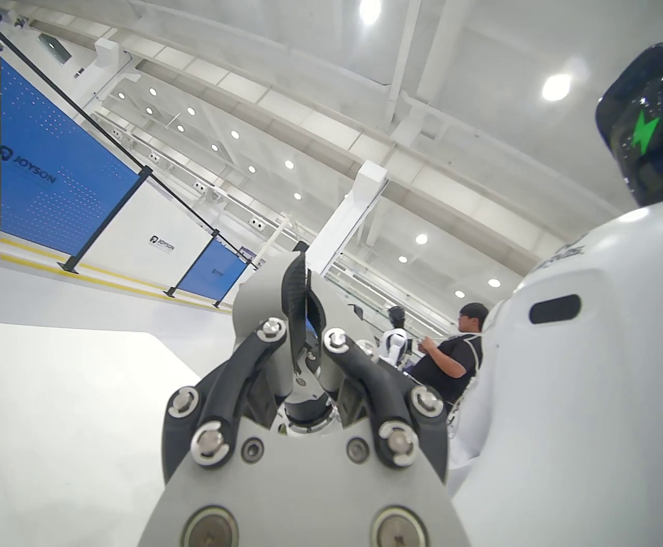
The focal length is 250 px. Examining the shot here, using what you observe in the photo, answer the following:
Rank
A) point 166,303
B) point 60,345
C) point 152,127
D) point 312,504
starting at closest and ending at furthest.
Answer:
point 312,504 → point 60,345 → point 166,303 → point 152,127

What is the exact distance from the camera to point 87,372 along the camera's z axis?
0.45 metres

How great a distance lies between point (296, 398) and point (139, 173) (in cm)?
263.3

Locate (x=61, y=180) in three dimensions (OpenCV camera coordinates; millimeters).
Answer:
(-1813, -691, 1649)

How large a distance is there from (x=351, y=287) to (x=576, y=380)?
6342 mm

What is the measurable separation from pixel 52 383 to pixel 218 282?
4036 millimetres

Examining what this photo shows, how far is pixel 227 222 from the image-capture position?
6.74 meters

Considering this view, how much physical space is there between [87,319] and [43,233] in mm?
797

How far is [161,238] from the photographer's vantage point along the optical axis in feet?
9.05

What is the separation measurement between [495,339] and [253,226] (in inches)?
265.50

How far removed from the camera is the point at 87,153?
1.70 metres

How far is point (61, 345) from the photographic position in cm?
45.7

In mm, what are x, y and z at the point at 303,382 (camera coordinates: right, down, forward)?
(-10, 109, 255)

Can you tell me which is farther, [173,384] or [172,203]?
[172,203]

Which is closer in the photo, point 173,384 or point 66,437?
point 66,437

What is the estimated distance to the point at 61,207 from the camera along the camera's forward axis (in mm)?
1739

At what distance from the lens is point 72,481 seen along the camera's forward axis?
0.26m

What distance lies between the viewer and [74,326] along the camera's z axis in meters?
1.46

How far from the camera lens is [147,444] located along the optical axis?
0.40 m

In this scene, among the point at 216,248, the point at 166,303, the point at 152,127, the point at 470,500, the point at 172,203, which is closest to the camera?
the point at 470,500

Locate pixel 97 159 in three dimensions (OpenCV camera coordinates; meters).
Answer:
(-1.654, -0.894, 1.782)

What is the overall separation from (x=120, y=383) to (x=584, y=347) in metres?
0.70

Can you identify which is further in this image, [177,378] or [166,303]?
[166,303]
